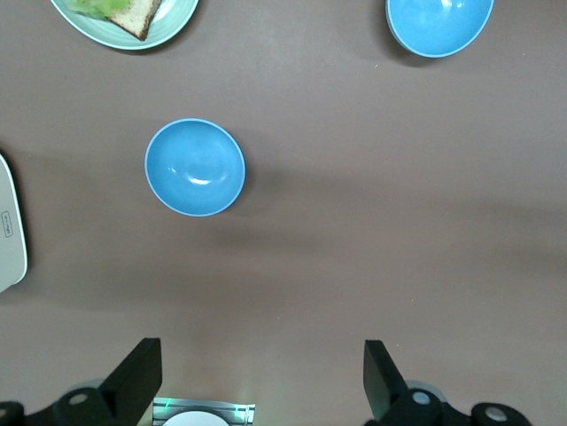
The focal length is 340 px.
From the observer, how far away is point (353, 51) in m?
0.474

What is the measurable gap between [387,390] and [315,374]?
0.590 metres

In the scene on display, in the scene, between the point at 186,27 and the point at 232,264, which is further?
the point at 232,264

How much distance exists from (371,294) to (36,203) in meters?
0.558

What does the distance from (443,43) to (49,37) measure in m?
0.520

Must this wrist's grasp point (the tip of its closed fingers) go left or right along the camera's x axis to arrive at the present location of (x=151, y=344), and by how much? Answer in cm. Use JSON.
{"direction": "left", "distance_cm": 4.5}

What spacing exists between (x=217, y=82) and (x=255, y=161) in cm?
12.2

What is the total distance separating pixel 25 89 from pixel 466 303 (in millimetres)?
775

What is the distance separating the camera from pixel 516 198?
558 mm

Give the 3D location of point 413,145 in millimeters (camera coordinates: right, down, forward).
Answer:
(193, -108, 521)

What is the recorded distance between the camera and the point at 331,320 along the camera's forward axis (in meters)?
0.614

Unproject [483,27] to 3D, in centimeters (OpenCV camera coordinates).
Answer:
(27.4, -26.2, 47.3)

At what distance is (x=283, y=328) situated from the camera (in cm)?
61.4

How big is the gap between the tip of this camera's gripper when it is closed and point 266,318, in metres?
0.456

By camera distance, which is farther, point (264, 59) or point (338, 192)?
point (338, 192)

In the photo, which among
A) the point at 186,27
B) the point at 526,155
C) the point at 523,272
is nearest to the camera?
the point at 186,27

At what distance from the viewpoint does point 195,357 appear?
62.3 centimetres

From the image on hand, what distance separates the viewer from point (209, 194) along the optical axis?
50.3 cm

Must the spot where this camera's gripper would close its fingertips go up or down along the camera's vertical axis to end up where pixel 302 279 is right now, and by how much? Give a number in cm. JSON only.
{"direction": "down", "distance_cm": 4.3}

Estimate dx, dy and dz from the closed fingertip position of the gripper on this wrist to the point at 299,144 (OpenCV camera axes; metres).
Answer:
(0.031, -0.170, 0.347)

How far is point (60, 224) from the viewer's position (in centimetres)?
53.0

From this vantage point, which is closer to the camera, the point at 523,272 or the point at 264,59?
the point at 264,59

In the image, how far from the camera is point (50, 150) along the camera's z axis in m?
0.493

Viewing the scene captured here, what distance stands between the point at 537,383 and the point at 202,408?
674mm

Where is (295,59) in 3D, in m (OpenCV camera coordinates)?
(0.013, -0.218, 0.473)

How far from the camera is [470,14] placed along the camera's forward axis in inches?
17.47

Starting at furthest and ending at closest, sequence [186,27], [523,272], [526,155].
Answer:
[523,272], [526,155], [186,27]
